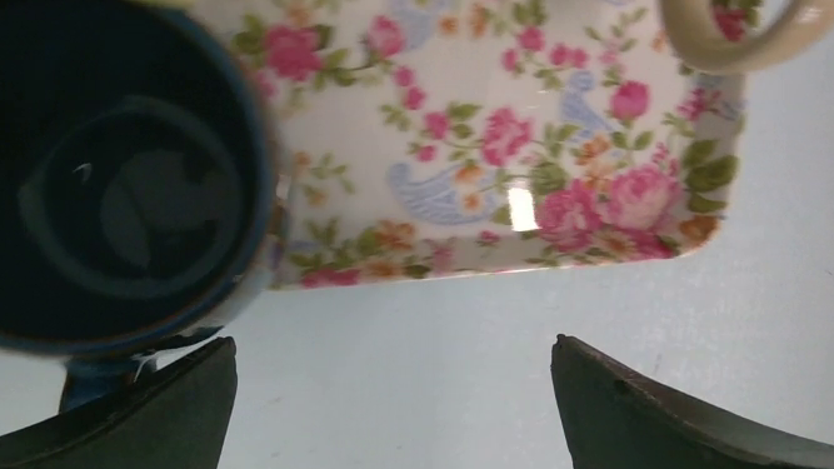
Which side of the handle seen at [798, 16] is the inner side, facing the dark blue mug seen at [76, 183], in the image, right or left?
Left
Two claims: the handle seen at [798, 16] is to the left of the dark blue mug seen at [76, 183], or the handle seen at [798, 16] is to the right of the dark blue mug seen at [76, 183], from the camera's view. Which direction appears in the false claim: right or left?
Left
